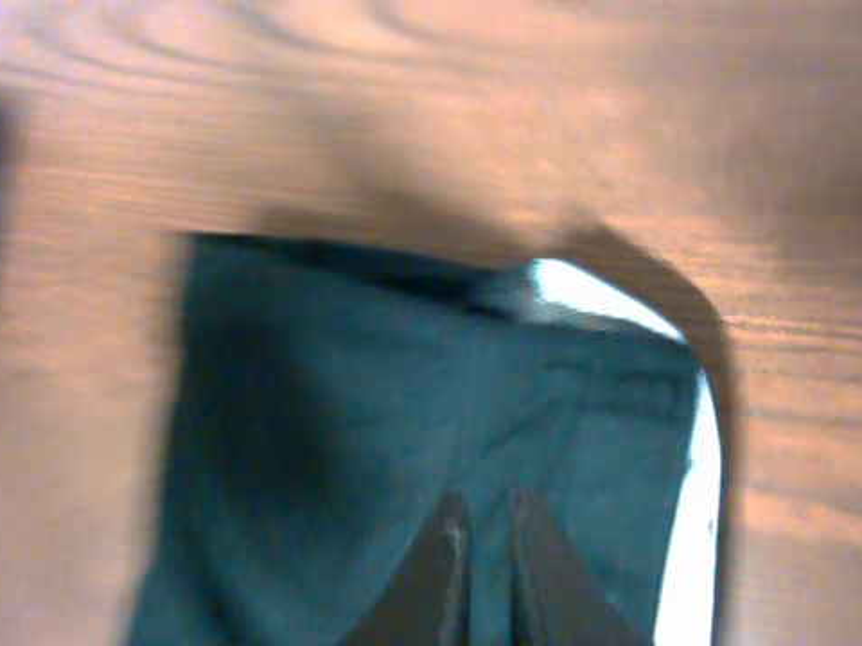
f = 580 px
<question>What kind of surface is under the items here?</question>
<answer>A wooden surface</answer>
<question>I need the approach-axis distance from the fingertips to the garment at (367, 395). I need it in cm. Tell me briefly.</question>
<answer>17.8 cm along the approach axis.</answer>
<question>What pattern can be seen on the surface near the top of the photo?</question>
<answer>It has curving and streaky wood grain lines.</answer>
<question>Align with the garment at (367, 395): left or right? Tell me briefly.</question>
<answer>Hmm, left.</answer>
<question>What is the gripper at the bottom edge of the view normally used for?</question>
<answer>Grasping and holding things</answer>
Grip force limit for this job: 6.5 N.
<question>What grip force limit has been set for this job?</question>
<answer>6.5 N</answer>
